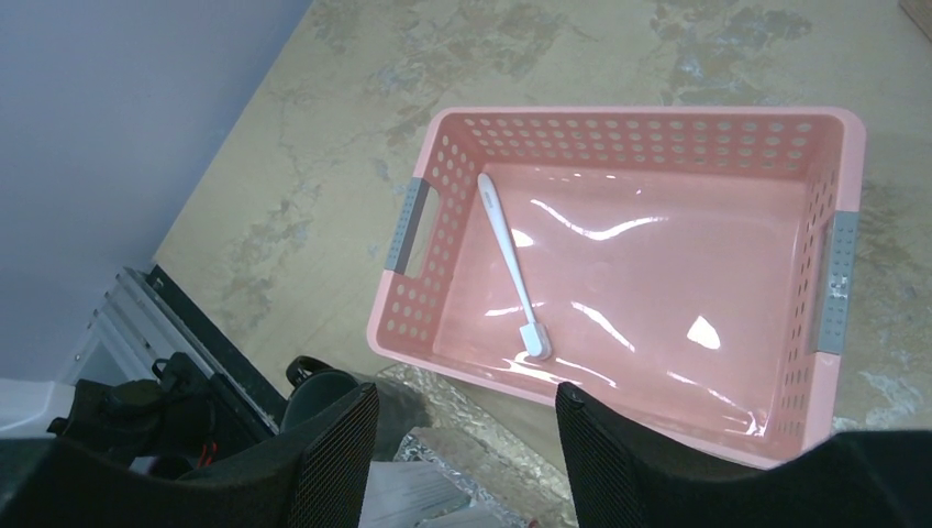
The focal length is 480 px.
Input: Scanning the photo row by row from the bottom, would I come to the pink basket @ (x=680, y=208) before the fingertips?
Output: no
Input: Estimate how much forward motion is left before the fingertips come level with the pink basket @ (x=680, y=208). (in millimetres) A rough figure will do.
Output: 226
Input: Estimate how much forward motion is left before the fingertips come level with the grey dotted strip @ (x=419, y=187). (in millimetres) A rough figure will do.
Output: 249
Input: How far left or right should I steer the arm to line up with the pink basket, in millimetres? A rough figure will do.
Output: right: 169
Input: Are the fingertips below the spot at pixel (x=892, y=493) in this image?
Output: no
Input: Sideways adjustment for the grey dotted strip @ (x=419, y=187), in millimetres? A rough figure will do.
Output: left: 39
